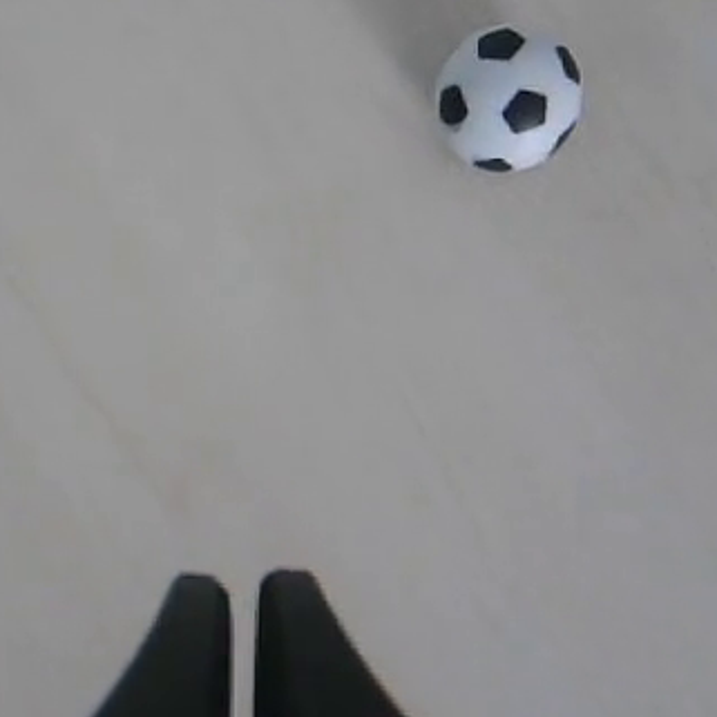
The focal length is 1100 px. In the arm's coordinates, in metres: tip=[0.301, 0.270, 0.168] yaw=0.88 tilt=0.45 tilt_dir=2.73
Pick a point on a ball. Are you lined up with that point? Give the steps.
Ball: pixel (508, 97)
Where the gripper would land: (319, 531)
Offset right in the image ~ 0.043 m
Offset up in the image ~ 0.105 m
Image right, in the arm's axes = (cos(yaw), sin(yaw)) = (cos(0.88), sin(0.88)) = (0.637, 0.771)
Image up, in the arm's axes = (-sin(yaw), cos(yaw)) = (-0.771, 0.637)
Move = offset right * image right + offset up * image up = 0.043 * (0.637, 0.771) + 0.105 * (-0.771, 0.637) = (-0.054, 0.100) m
New position = tip + move = (0.301, 0.270) + (-0.054, 0.100) = (0.247, 0.370) m
Distance to move = sqrt((-0.054)**2 + 0.100**2) = 0.114 m
Lined up (within 0.02 m)? 0.114 >= 0.02, so no
